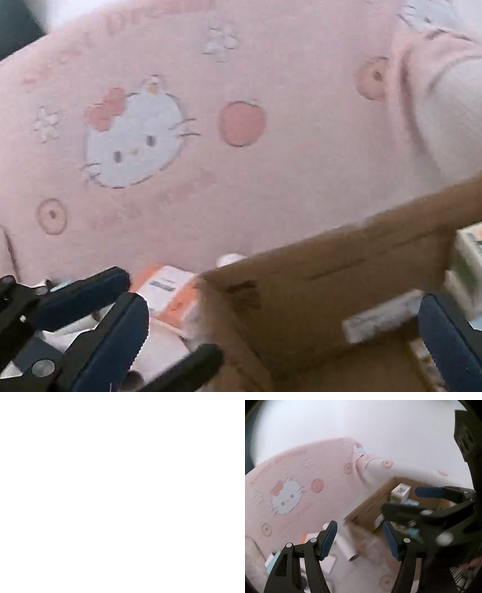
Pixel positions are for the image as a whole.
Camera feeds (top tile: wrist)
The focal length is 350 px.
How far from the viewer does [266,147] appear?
1.627ft

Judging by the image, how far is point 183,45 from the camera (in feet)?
1.532

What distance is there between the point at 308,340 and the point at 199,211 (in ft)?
0.934

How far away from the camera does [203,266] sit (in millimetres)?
533

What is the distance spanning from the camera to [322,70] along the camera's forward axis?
46.3 cm

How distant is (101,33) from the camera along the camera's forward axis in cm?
46.8

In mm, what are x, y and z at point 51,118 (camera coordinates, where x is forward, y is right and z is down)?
(515, -329, -130)

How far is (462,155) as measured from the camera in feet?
1.221

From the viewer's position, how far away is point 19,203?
0.561m

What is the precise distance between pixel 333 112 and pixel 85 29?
416 mm

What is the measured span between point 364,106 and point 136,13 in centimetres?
37.4

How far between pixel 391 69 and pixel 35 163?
0.612m

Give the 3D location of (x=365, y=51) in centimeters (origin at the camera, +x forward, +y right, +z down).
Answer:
(44.8, 17.7, -21.3)

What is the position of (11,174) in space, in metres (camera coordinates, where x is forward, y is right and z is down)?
(0.549, -0.438, -0.039)

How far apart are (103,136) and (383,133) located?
43.2cm

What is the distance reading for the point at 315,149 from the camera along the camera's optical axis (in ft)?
1.603

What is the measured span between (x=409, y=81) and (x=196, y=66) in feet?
1.034

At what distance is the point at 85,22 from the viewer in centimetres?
46.5
